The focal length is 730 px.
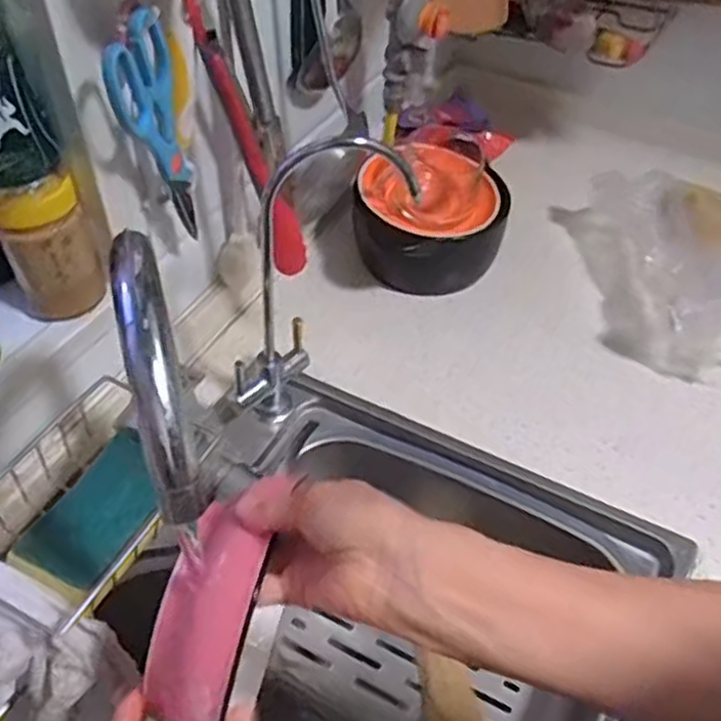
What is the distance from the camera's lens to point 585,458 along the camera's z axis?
68.5cm

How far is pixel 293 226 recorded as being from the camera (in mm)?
677

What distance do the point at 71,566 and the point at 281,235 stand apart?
0.341 m

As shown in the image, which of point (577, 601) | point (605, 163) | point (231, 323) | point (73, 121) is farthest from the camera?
point (605, 163)

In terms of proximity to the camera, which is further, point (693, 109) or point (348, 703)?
point (693, 109)

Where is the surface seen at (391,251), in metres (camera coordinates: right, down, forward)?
(0.036, -0.124, 0.839)

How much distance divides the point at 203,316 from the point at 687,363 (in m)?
0.510

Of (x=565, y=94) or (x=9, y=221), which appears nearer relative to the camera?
(x=9, y=221)

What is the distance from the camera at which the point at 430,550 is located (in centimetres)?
33.8

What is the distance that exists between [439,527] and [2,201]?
418 mm

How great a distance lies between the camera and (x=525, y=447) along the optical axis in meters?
0.695

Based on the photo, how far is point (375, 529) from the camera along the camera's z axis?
0.345 m

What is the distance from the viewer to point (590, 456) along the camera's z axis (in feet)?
2.257

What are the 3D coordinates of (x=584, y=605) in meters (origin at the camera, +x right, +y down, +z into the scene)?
(0.103, 0.113, 0.332)

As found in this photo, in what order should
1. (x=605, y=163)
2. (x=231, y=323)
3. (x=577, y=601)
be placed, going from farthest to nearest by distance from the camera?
(x=605, y=163) > (x=231, y=323) > (x=577, y=601)

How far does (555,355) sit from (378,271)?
0.224 m

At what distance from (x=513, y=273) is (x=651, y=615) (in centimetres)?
58.0

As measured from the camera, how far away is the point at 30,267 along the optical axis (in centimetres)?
58.2

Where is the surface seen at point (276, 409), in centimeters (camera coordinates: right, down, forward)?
(-8.3, 4.8, 72.5)

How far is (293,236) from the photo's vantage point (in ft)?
2.226

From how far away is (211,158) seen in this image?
701 millimetres

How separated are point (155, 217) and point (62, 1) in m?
0.196

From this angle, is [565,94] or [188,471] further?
[565,94]
